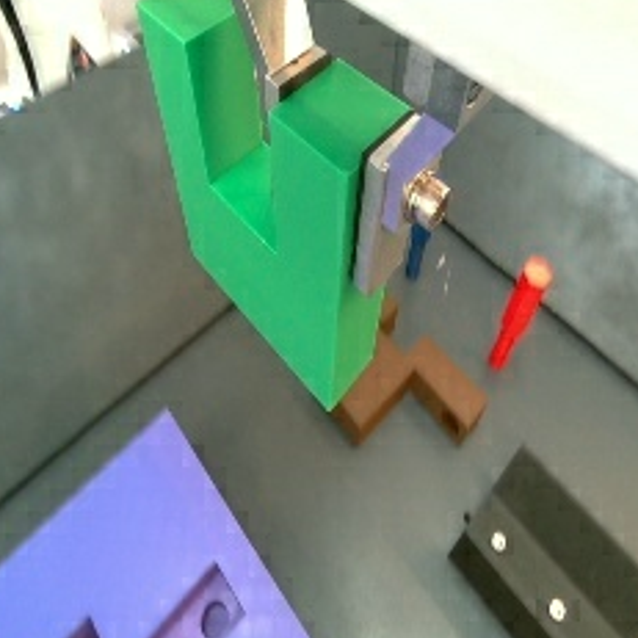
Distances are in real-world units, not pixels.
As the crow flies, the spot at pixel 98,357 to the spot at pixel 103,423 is 4.7 centimeters.
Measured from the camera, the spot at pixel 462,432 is 37.7 centimeters away.
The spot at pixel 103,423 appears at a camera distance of 39.3 centimeters.
